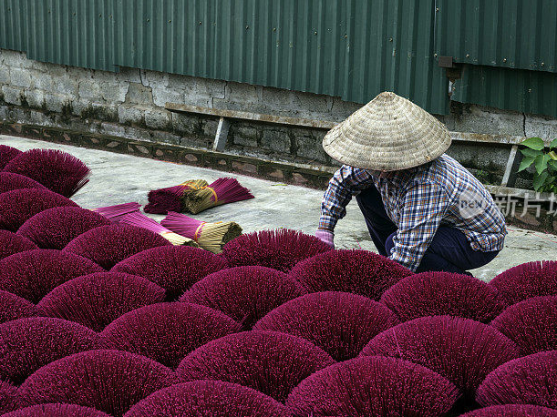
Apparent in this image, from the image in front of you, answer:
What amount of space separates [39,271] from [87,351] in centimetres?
45

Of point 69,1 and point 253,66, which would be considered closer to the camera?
point 253,66

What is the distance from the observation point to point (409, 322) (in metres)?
1.31

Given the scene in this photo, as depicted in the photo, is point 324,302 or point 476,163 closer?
point 324,302

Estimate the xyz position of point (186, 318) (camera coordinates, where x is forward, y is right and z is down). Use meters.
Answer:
(1.34, -0.16, 0.19)

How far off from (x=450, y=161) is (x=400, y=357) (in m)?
1.82

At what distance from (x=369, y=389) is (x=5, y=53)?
826cm

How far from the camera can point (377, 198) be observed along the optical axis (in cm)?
314

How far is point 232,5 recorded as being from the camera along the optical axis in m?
6.31

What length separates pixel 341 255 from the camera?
167 centimetres

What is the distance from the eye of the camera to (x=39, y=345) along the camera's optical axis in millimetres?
1237

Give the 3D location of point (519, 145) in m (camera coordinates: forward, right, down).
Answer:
(4.85, 1.52, -0.40)

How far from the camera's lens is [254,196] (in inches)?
215

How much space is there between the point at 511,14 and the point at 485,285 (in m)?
3.51

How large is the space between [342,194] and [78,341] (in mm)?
1885

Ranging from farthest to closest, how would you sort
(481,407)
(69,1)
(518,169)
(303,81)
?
(69,1)
(303,81)
(518,169)
(481,407)

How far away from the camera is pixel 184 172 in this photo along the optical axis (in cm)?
621

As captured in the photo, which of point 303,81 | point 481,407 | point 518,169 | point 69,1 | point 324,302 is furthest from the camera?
point 69,1

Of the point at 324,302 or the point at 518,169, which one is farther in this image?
the point at 518,169

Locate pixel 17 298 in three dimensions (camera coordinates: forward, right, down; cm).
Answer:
(143, -47, 16)

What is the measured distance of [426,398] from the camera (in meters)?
1.09

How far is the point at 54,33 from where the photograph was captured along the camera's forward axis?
7.79m

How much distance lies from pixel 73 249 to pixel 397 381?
3.13 feet
